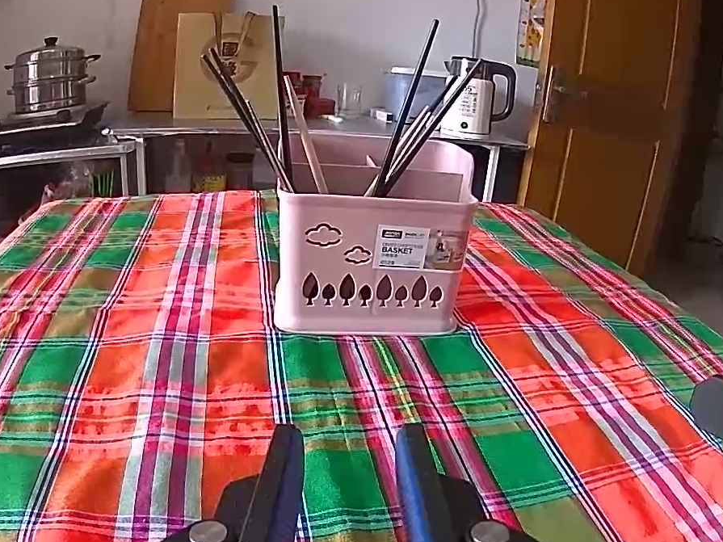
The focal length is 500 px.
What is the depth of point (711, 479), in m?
0.256
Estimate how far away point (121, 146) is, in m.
1.111
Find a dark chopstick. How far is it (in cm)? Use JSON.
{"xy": [285, 144], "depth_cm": 35.1}
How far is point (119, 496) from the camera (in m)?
0.222
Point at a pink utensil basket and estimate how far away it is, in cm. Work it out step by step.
Position in the image: (361, 264)
Opposite edges: (280, 232), (467, 242)
Span in the image = sqrt((467 - 280)^2 + (242 - 232)^2) = 187 px
True span ≈ 14.0 cm
Distance = focal length * true span / span in the image = 500 * 14.0 / 187 = 37.4 cm
